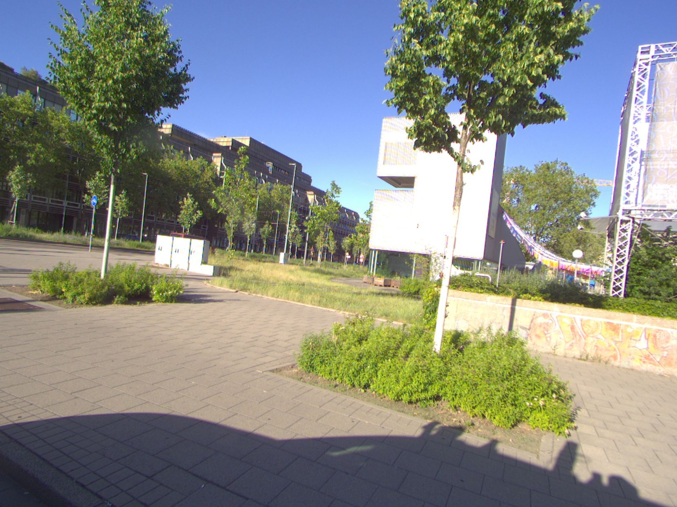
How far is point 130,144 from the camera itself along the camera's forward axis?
28.8ft

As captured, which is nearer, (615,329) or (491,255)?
(615,329)

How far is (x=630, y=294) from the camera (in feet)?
46.7

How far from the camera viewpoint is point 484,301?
864cm

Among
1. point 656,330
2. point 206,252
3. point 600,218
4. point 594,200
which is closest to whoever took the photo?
point 656,330

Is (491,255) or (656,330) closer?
(656,330)

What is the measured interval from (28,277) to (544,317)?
11.9 m

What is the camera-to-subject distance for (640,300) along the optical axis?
1398 centimetres

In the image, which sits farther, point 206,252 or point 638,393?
point 206,252

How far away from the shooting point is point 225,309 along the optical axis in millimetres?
8588

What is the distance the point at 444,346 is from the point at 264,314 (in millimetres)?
4144

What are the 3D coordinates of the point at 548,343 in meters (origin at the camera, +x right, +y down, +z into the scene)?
(3.99, 1.66, 8.01)

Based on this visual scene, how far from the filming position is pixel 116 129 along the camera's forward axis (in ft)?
28.0

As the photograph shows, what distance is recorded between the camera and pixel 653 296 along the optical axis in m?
13.1

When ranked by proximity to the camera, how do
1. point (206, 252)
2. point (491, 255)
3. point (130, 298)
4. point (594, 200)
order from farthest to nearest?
point (594, 200) → point (491, 255) → point (206, 252) → point (130, 298)

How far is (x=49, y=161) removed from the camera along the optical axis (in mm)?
48759

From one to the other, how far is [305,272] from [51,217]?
59.9 m

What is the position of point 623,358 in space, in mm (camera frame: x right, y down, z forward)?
(5048, 1799, 7452)

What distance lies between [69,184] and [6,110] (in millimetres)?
17358

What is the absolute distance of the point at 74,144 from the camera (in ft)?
172

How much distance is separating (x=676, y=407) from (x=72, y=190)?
256 feet

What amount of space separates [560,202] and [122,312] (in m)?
83.3

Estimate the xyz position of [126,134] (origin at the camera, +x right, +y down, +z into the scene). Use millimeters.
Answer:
(-4549, -2449, 8920)
